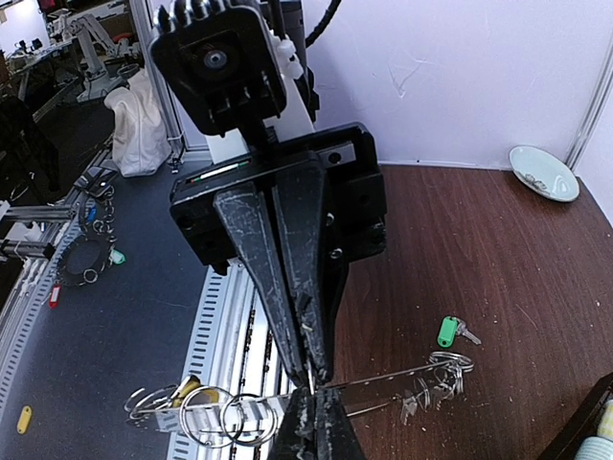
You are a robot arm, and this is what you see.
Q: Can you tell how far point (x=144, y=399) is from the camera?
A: 0.360 m
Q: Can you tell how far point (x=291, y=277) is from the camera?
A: 0.110 m
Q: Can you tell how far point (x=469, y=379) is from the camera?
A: 0.368 m
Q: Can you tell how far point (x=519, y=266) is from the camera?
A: 0.481 m
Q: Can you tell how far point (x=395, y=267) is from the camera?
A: 0.498 m
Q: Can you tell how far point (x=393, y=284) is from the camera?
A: 0.477 m
